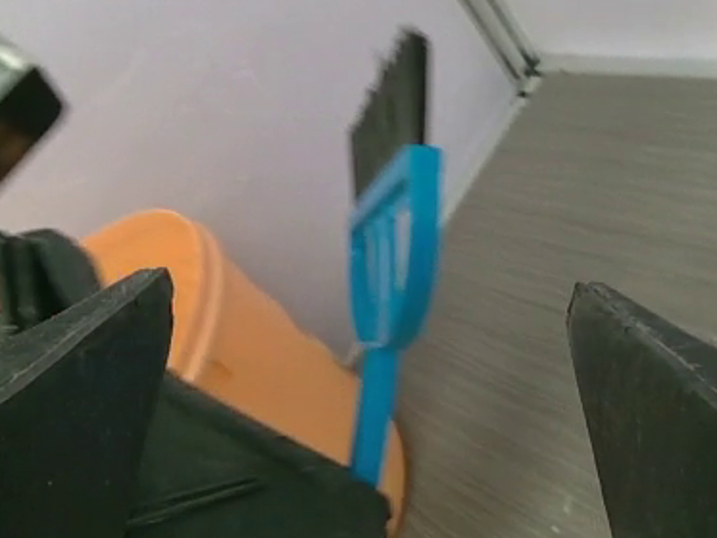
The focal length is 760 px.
1. How far away from the viewer does the spot at pixel <460, 185> sit, in inches?
29.2
2. Can you tell me whether the spot at pixel <669, 193> or the spot at pixel <289, 294> is closer to the camera?
spot at pixel <669, 193>
3. which of the spot at pixel <310, 294> and the spot at pixel <660, 456> does the camera see from farther away
spot at pixel <310, 294>
4. What depth does the camera see the spot at pixel <577, 139> at, in inches?
26.6
5. depth of the spot at pixel <458, 58>
Answer in inches.
30.5
